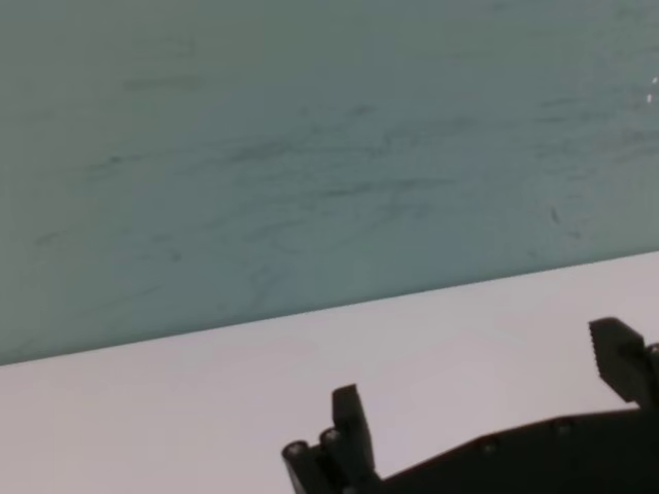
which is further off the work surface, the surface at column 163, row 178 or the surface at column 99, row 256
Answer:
the surface at column 163, row 178
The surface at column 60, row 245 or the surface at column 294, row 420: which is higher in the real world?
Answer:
the surface at column 60, row 245
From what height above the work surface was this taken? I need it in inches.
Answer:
8.8 inches
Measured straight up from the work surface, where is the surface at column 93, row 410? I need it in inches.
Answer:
0.0 inches
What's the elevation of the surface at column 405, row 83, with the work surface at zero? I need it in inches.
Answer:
6.9 inches
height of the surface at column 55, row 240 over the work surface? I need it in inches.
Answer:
4.0 inches
